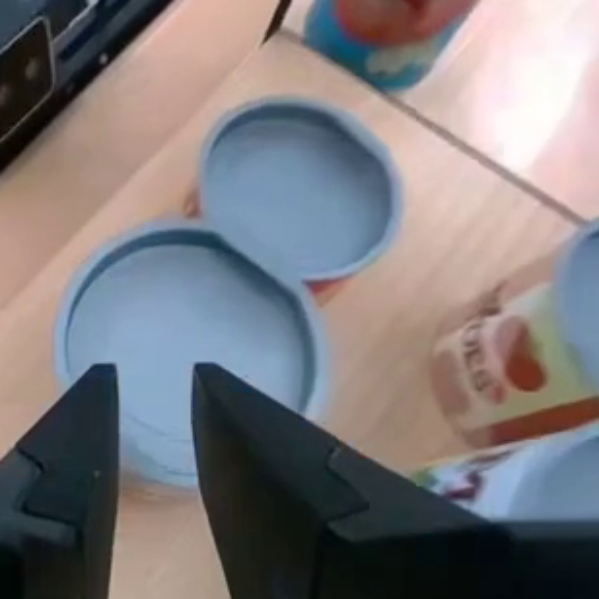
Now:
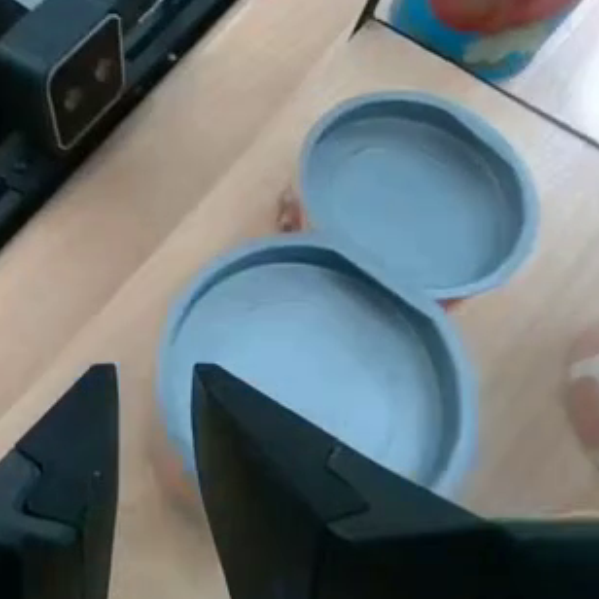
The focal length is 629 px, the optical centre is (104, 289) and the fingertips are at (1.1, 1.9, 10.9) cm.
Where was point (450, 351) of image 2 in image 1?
[310, 324]
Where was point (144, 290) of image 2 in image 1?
[61, 272]
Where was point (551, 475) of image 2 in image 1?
[418, 435]
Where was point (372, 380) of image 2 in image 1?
[248, 348]
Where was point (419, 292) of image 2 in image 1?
[291, 274]
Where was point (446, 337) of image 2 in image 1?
[308, 312]
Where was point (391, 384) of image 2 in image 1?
[264, 351]
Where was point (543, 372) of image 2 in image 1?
[408, 347]
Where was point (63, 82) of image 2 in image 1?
out of view
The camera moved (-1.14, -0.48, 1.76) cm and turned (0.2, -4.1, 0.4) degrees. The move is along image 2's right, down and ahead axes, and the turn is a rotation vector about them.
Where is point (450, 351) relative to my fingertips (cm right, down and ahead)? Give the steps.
In image 1: (310, 324)
Lens distortion: small
Corrected for the turn = (310, 324) rotated by (-0.2, 4.1, -0.4) degrees = (361, 326)
Parallax in x = 361 - 450 = -89 px
Pixels from centre = 361 - 104 = 257 px
Depth = (focal length * move right - pixels from centre * move ahead) / parallax = (629 * (-1.14) - 257 * 1.76) / (-89) = (-717.06 - 452.32) / (-89) = -1169.38 / (-89) = 13.1 cm
Right of the camera = (x - centre x) * depth / focal length = (450 - 104) * 13.1 / 629 = 7.2 cm
Down from the camera = (y - centre y) * depth / focal length = (351 - 289) * 13.1 / 629 = 1.3 cm
Offset = (right, down, depth) - fingertips = (7.2, 1.3, 13.1) - (1.1, 1.9, 10.9) = (6.1, -0.6, 2.2) cm
Is that point where the fingertips would close? no
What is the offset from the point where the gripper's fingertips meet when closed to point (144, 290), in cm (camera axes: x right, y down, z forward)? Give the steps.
In image 1: (61, 272)
Lens distortion: small
Corrected for the turn = (61, 272) rotated by (-0.2, 4.1, -0.4) degrees = (106, 274)
Parallax in x = 106 - 144 = -38 px
Pixels from centre = 106 - 104 = 2 px
Depth = (focal length * move right - pixels from centre * move ahead) / parallax = (629 * (-1.14) - 2 * 1.76) / (-38) = (-717.06 - 3.52) / (-38) = -720.58 / (-38) = 19.0 cm
Right of the camera = (x - centre x) * depth / focal length = (144 - 104) * 19.0 / 629 = 1.2 cm
Down from the camera = (y - centre y) * depth / focal length = (290 - 289) * 19.0 / 629 = 0.0 cm
Offset = (right, down, depth) - fingertips = (1.2, 0.0, 19.0) - (1.1, 1.9, 10.9) = (0.1, -1.9, 8.1) cm
Is that point where the fingertips would close? no
